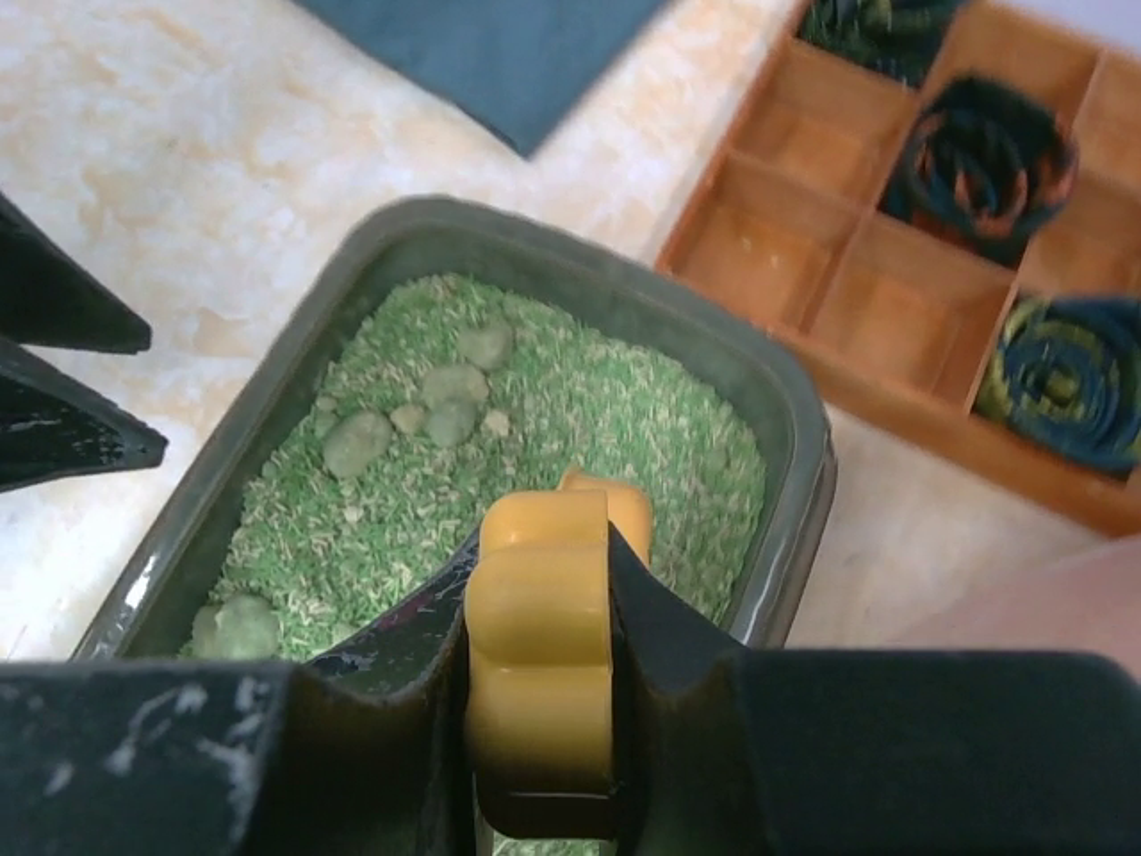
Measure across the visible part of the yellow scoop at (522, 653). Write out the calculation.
Real size ≈ 1.8 cm
Edge pixels: (469, 646), (612, 665)
Size in pixels = √((612 − 469)² + (665 − 646)²) = 144 px
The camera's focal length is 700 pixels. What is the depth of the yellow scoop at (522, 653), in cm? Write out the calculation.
Depth = focal length × real size ÷ size in pixels = 700 × 1.8 ÷ 144 = 8.8 cm
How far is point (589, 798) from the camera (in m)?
0.083
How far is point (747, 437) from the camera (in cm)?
36.6
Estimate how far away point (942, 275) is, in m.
0.382
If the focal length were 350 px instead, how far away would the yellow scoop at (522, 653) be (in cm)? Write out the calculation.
Depth = focal length × real size ÷ size in pixels = 350 × 1.8 ÷ 144 = 4.4 cm
